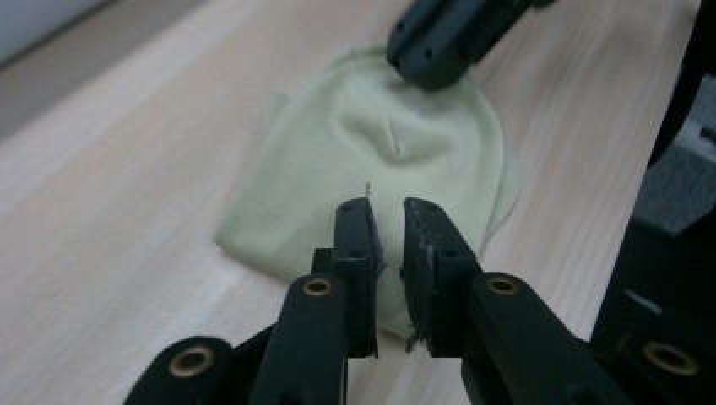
depth reading for the surface at [390, 142] = 118 mm
the surface at [433, 171] camera depth = 126 mm
nearer item, the surface at [34, 63] vs the surface at [460, 46] = the surface at [460, 46]
the surface at [169, 113] depth from viewpoint = 150 mm
camera range to the surface at [183, 184] = 137 mm
true distance the surface at [34, 63] to the surface at [460, 46] = 175 mm
the surface at [390, 142] distance from the surface at [27, 235] = 127 mm
